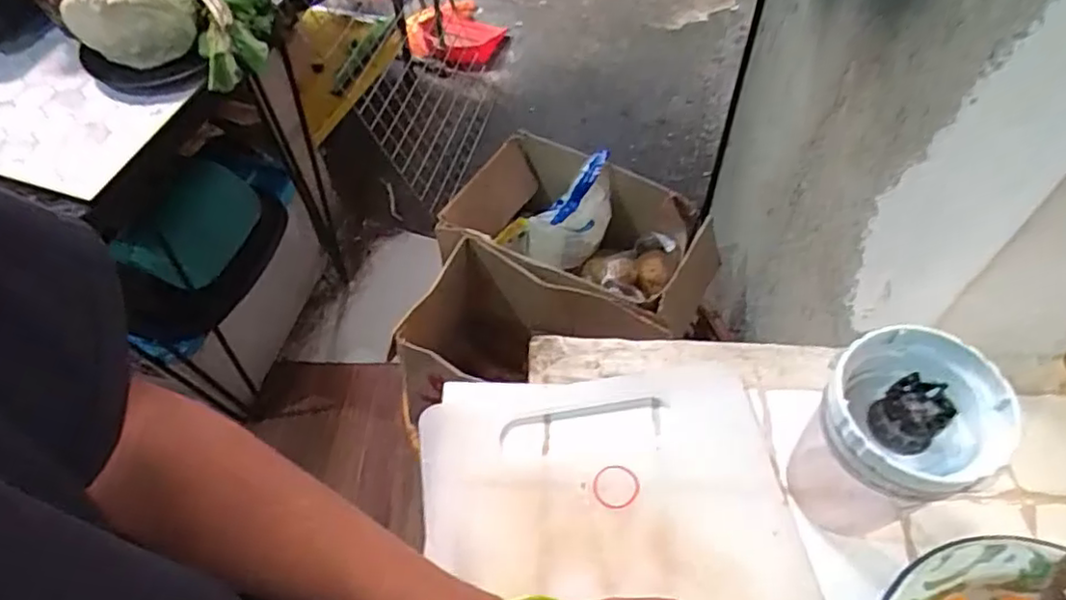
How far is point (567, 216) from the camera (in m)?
0.962
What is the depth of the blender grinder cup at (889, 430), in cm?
40.7
